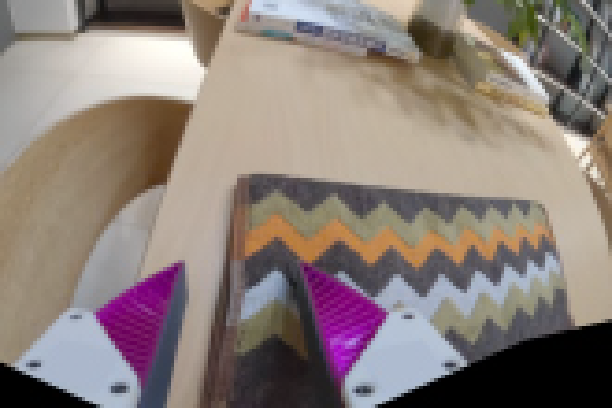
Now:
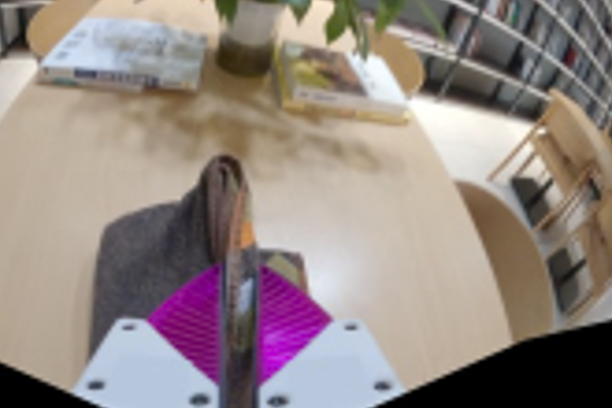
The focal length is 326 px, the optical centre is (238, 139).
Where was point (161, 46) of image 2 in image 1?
[367, 15]
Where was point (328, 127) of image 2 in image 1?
[508, 111]
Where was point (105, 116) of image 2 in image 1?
[345, 74]
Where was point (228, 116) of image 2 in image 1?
[445, 90]
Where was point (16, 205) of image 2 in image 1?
[291, 162]
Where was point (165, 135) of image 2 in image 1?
[410, 99]
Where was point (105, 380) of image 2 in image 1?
on the gripper
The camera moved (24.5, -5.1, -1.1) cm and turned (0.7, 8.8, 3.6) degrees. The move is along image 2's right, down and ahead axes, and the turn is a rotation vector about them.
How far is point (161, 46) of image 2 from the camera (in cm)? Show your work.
In image 1: (367, 15)
Lens distortion: too large to triangulate
Depth by eye ≈ 50.1 cm
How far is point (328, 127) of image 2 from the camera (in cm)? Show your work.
In image 1: (508, 111)
Lens distortion: too large to triangulate
Depth by eye ≈ 46.4 cm
